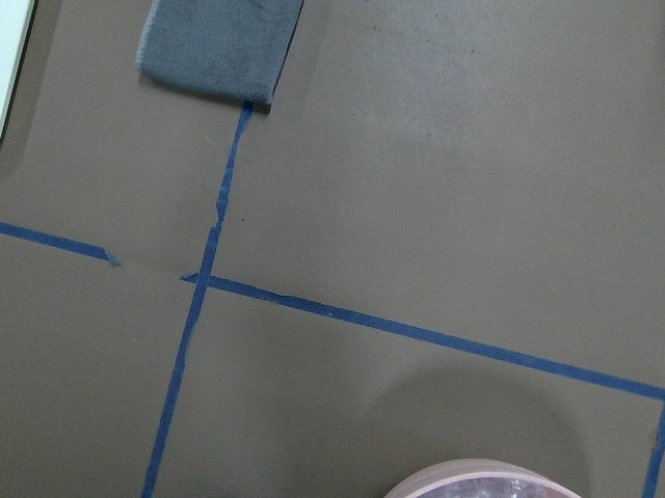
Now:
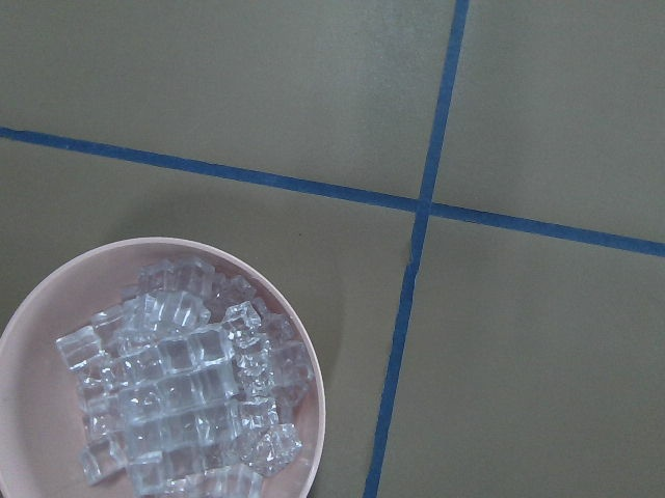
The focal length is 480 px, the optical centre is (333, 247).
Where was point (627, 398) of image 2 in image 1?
out of view
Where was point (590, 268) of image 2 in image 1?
out of view
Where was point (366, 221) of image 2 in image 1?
[616, 405]
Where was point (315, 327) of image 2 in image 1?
out of view
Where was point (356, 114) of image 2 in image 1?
[612, 303]
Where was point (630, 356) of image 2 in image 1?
out of view
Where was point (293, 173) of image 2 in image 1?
[549, 355]
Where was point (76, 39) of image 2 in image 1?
[341, 210]
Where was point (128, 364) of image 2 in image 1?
out of view
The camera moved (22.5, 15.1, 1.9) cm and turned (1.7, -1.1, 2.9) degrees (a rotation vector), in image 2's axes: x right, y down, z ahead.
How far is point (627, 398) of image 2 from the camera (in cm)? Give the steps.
Match in image 1: out of view, so can't triangulate
Depth by eye ≈ 35.4 cm
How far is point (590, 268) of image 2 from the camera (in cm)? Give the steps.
Match in image 1: out of view, so can't triangulate
Depth by eye ≈ 36.0 cm
